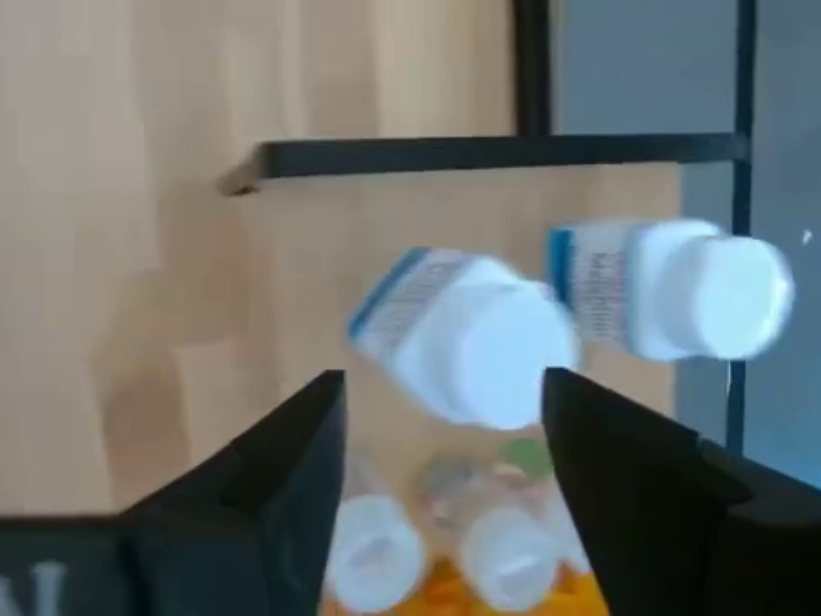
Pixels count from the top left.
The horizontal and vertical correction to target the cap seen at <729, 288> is 9 centimeters to the right and 0 centimeters up.
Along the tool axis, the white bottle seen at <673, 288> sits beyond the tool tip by 7 centimeters.
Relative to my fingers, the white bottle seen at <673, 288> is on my right.
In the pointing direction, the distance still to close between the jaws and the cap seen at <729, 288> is 7 centimeters.
